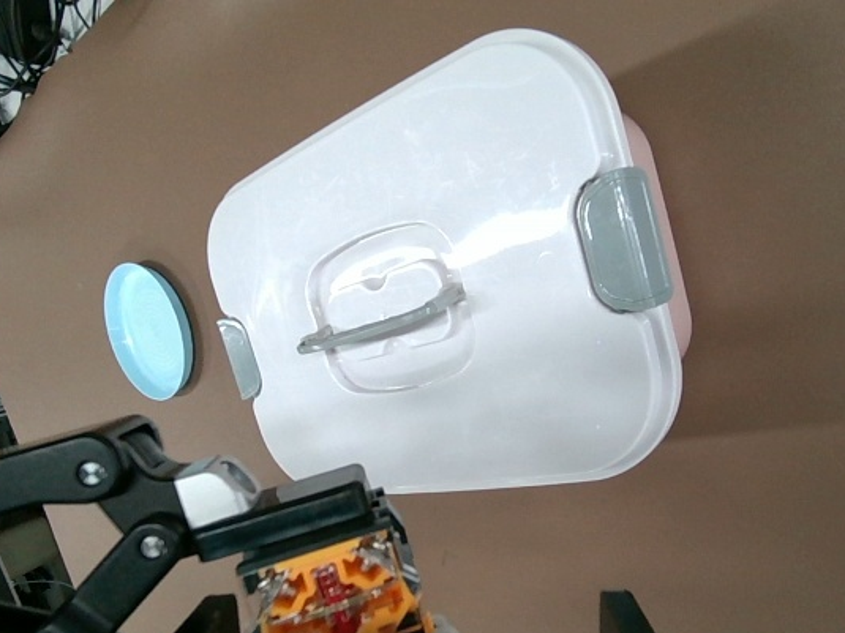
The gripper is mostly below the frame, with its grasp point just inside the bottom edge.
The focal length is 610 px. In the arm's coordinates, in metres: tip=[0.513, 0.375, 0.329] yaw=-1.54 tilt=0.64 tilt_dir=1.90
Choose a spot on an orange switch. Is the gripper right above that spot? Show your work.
Orange switch: pixel (334, 597)
Going straight down, the gripper lands at: (420, 603)
Offset right in the image ≈ 0.000 m
Offset up in the image ≈ 0.020 m
Image right, in the arm's axes = (cos(yaw), sin(yaw)) = (cos(-1.54), sin(-1.54)) = (0.031, -1.000)
Image up, in the arm's axes = (-sin(yaw), cos(yaw)) = (1.000, 0.031)
Move = offset right × image right + offset up × image up = 0.000 × (0.031, -1.000) + 0.020 × (1.000, 0.031) = (0.020, 0.001) m
Target = tip + move = (0.513, 0.375) + (0.020, 0.001) = (0.533, 0.376) m
Length of the move = √(0.020² + 0.001²) = 0.02002 m
Lined up (within 0.02 m)? 0.02002 ≥ 0.02, so no
